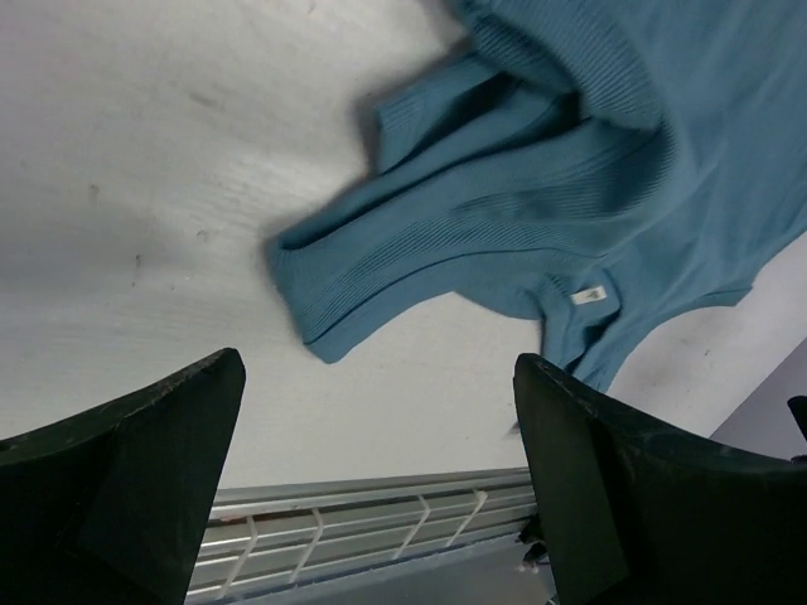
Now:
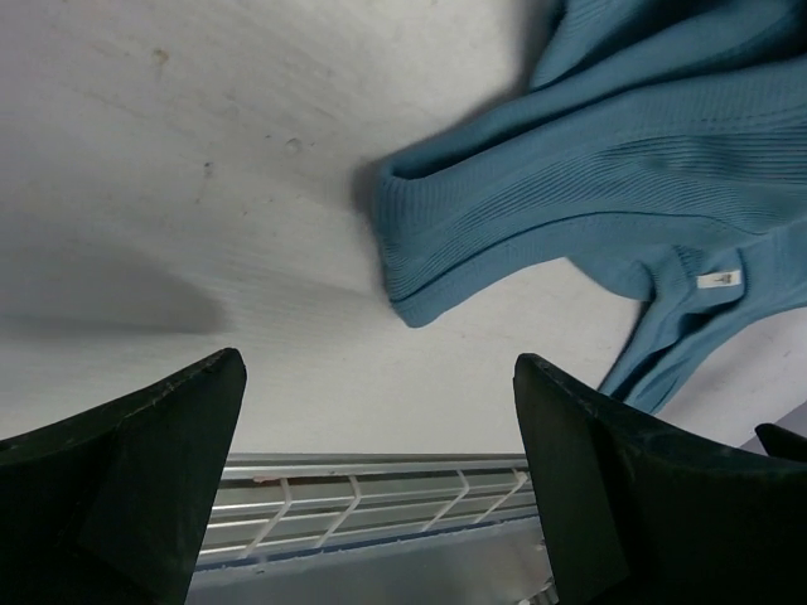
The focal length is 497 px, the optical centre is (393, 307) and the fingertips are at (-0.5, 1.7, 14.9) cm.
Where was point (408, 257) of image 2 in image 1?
[310, 307]
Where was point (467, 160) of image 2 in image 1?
[339, 229]
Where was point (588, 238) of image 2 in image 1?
[463, 275]
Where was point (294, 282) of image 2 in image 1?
[221, 338]
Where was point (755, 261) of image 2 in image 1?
[620, 277]
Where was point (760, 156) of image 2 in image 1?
[567, 202]
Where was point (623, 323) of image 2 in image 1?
[530, 341]
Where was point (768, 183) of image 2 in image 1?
[584, 220]
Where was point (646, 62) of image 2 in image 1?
[458, 147]
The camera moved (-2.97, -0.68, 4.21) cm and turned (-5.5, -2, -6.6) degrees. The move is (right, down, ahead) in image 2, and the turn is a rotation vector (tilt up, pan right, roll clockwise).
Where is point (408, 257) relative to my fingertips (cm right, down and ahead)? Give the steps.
In image 1: (310, 307)
Lens distortion: small
With the camera's turn undone = (310, 307) rotated by (5.5, 2, 6.6) degrees = (331, 251)
Disparity in x = 331 - 408 = -77 px
Pixels from centre = 331 - 393 = -62 px
Depth = (focal length × move right - pixels from centre × move ahead) / disparity = (497 × (-2.97) - (-62) × 4.21) / (-77) = (-1476.09 - (-261.02)) / (-77) = -1215.07 / (-77) = 15.8 cm
Right of the camera = (x - centre x) × depth / focal length = (408 - 393) × 15.8 / 497 = 0.5 cm
Down from the camera = (y - centre y) × depth / focal length = (257 - 307) × 15.8 / 497 = -1.6 cm
Offset = (right, down, depth) - fingertips = (0.5, -1.6, 15.8) - (-0.5, 1.7, 14.9) = (1.0, -3.3, 0.9) cm
Is that point where the fingertips would close? no
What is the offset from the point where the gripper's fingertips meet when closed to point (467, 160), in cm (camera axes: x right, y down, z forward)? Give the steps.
In image 1: (339, 229)
Lens distortion: small
With the camera's turn undone = (339, 229) rotated by (5.5, 2, 6.6) degrees = (368, 175)
Disparity in x = 368 - 467 = -99 px
Pixels from centre = 368 - 393 = -25 px
Depth = (focal length × move right - pixels from centre × move ahead) / disparity = (497 × (-2.97) - (-25) × 4.21) / (-99) = (-1476.09 - (-105.25)) / (-99) = -1370.84 / (-99) = 13.8 cm
Right of the camera = (x - centre x) × depth / focal length = (467 - 393) × 13.8 / 497 = 2.1 cm
Down from the camera = (y - centre y) × depth / focal length = (160 - 307) × 13.8 / 497 = -4.1 cm
Offset = (right, down, depth) - fingertips = (2.1, -4.1, 13.8) - (-0.5, 1.7, 14.9) = (2.6, -5.8, -1.1) cm
Is that point where the fingertips would close? no
